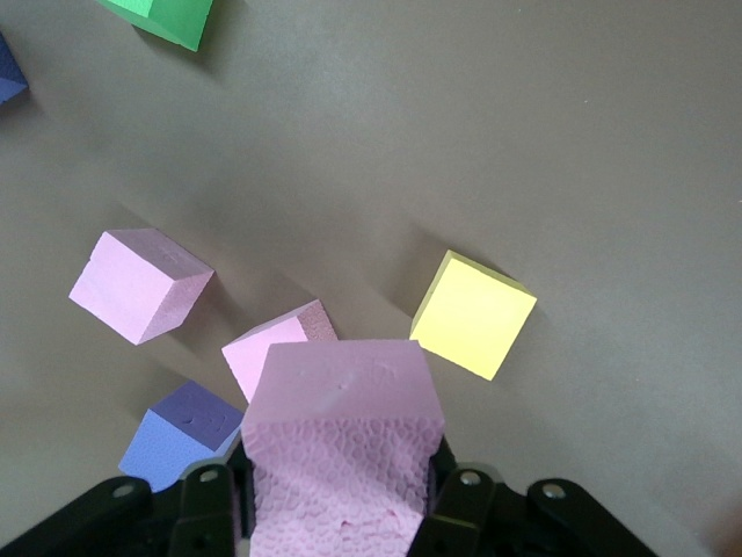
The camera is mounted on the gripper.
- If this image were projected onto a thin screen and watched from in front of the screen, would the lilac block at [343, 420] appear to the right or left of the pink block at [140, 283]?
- right
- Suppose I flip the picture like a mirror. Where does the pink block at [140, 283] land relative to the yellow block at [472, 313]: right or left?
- right
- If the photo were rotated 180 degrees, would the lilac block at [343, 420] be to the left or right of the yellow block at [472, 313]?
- right
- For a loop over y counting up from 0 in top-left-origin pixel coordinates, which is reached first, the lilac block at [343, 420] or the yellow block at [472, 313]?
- the yellow block
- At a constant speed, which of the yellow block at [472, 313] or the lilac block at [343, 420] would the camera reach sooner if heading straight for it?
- the lilac block
